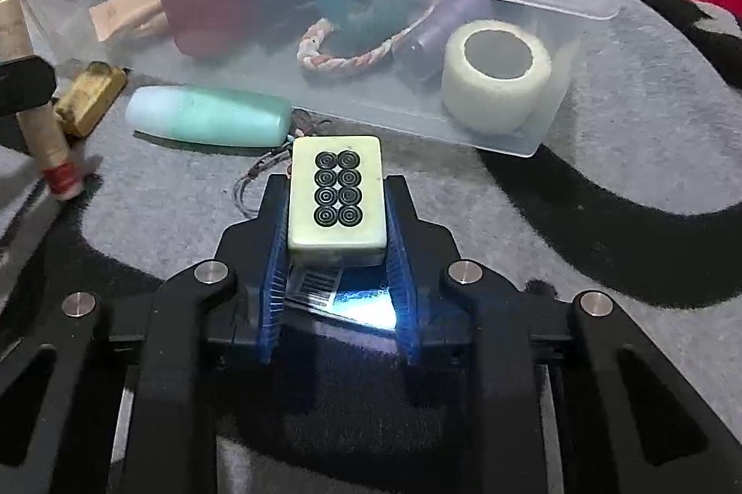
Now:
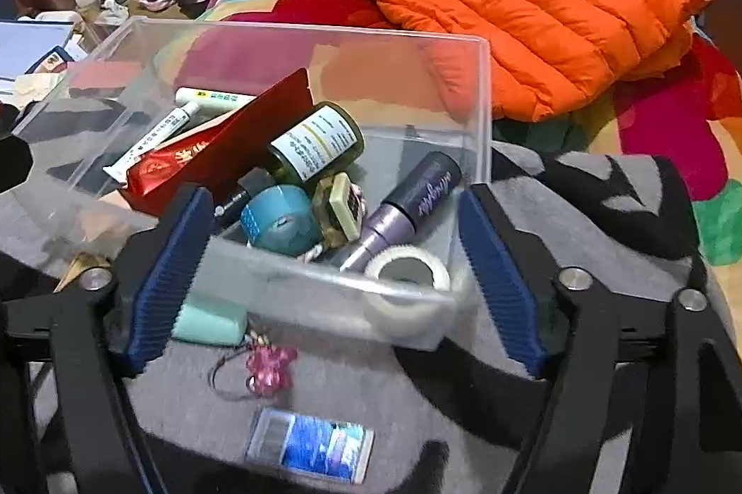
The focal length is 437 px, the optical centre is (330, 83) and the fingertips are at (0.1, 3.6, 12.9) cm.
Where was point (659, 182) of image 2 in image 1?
[740, 30]
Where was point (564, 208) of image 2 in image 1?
[656, 20]
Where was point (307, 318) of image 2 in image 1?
[370, 112]
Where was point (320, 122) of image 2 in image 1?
out of view
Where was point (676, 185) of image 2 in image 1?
out of view
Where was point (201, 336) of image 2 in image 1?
[230, 137]
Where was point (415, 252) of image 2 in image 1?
[504, 27]
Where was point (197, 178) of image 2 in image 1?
out of view
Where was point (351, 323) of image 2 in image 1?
[425, 120]
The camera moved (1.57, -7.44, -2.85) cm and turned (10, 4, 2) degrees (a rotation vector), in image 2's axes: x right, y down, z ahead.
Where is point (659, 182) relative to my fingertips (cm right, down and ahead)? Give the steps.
Match in image 1: (740, 30)
Lens distortion: too large to triangulate
Depth by eye: about 22.3 cm
Right of the camera: about 21.9 cm
Down from the camera: about 6.6 cm
Offset = (right, down, depth) - fingertips = (21.9, 6.6, 22.3) - (0.1, 3.6, 12.9) = (21.8, 3.0, 9.4) cm
Would closing now pinch that exact spot? no
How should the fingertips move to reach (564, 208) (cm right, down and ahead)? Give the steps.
Match in image 1: (656, 20)
Lens distortion: too large to triangulate
Depth by eye: about 20.7 cm
Right of the camera: about 12.8 cm
Down from the camera: about 6.9 cm
Offset = (right, down, depth) - fingertips = (12.8, 6.9, 20.7) - (0.1, 3.6, 12.9) = (12.7, 3.3, 7.8) cm
Would closing now pinch that exact spot? no
